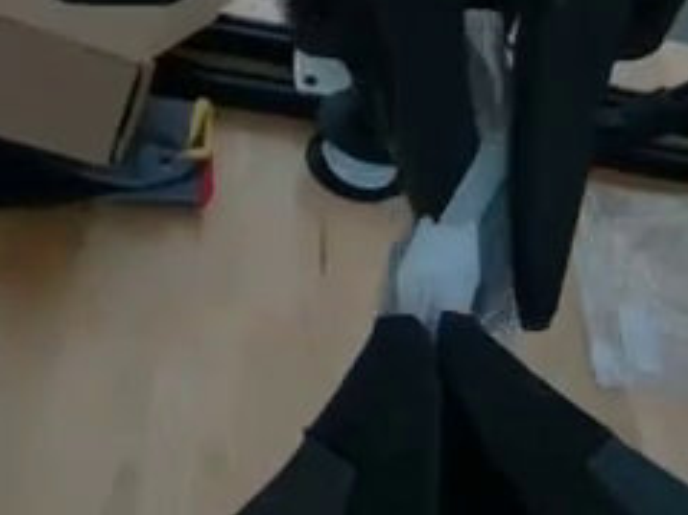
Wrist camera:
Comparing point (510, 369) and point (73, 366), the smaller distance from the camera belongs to point (510, 369).
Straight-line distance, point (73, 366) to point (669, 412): 31.7 centimeters.
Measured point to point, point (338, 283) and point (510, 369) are 43.1 centimeters apart.
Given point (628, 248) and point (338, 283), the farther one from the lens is point (628, 248).
